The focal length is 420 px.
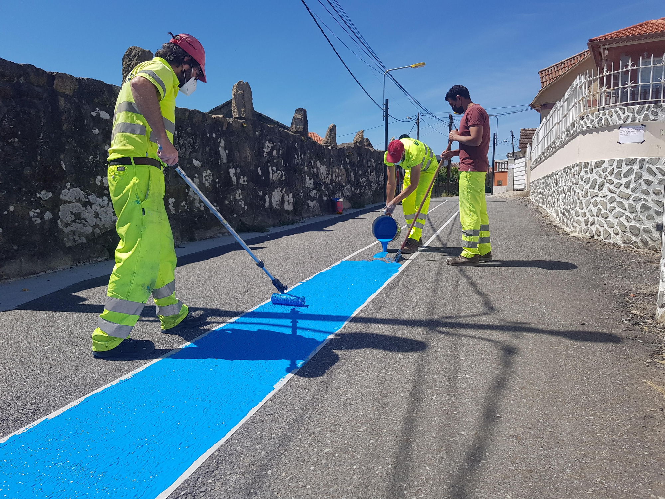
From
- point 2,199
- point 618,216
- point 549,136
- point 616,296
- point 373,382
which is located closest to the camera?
point 373,382

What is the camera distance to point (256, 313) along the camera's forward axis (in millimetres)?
4027

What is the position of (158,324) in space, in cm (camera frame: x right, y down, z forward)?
(-157, 68, 382)

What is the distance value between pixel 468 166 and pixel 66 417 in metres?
5.21

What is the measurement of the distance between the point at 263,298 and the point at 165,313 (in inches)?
48.0

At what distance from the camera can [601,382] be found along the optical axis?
2502 millimetres

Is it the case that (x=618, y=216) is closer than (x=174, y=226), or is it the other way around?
(x=618, y=216)

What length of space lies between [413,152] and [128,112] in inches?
176

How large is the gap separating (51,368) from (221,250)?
16.4ft

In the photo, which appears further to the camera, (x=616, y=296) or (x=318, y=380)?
(x=616, y=296)

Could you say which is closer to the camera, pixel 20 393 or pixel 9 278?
pixel 20 393

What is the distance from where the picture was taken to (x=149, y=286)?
3.08m

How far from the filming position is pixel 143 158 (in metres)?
3.09

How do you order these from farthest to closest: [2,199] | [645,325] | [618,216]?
1. [618,216]
2. [2,199]
3. [645,325]

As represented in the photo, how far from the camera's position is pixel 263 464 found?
6.11 ft

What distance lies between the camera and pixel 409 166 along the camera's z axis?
660 centimetres

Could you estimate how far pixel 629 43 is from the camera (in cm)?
1363

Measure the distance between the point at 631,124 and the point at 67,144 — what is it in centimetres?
887

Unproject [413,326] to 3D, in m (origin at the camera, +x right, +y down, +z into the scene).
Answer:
(0.68, 0.64, 3.51)

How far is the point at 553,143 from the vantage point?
12.4 meters

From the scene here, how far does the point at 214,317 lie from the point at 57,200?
4.04 m

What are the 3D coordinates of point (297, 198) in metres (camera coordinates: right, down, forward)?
(-1.18, -1.71, 14.17)

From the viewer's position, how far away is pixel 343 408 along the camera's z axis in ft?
7.55
